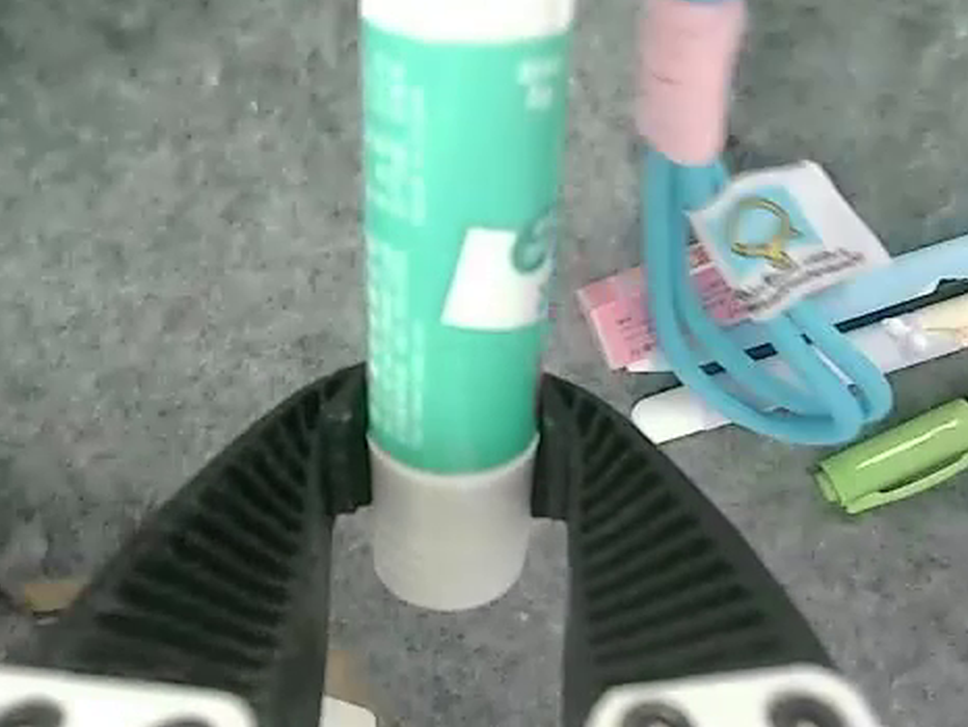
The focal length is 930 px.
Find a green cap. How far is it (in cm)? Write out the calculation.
Position in the image: (927, 449)
Opposite edges: (890, 430), (918, 491)
Apparent size = √((918 - 890)² + (491 - 430)²) = 67 px
True size ≈ 1.6 cm
Depth = focal length × true size / apparent size = 930 × 1.6 / 67 = 22.2 cm
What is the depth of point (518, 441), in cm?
11.6
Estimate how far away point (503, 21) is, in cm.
8.4
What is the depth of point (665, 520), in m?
0.100
